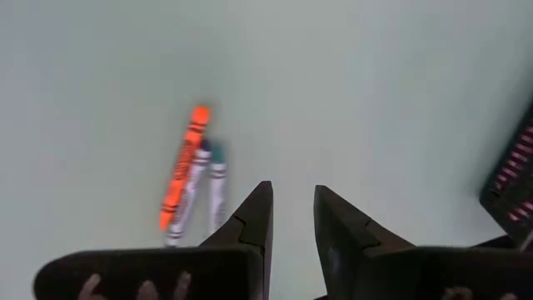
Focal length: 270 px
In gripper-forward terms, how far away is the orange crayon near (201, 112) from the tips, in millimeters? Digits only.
65

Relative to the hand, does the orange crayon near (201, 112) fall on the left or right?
left

